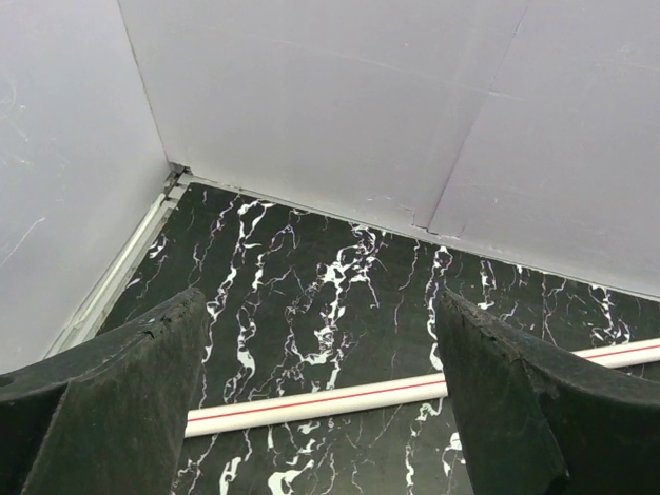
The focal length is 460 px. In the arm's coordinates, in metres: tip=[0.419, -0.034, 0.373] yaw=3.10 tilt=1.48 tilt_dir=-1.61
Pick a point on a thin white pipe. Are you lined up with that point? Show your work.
Thin white pipe: pixel (364, 397)
Going straight down, the gripper lands at: (299, 474)
Offset right in the image ≈ 0.064 m
Offset up in the image ≈ 0.073 m
Image right, in the arm's axes = (cos(yaw), sin(yaw)) = (cos(3.10), sin(3.10)) = (-0.999, 0.042)
Image up, in the arm's axes = (-sin(yaw), cos(yaw)) = (-0.042, -0.999)
Move = offset right × image right + offset up × image up = 0.064 × (-0.999, 0.042) + 0.073 × (-0.042, -0.999) = (-0.067, -0.070) m
New position = tip + move = (0.419, -0.034) + (-0.067, -0.070) = (0.352, -0.104) m
Distance to move = √((-0.067)² + (-0.070)²) = 0.097 m
Lined up (within 0.02 m)? 0.097 ≥ 0.02, so no
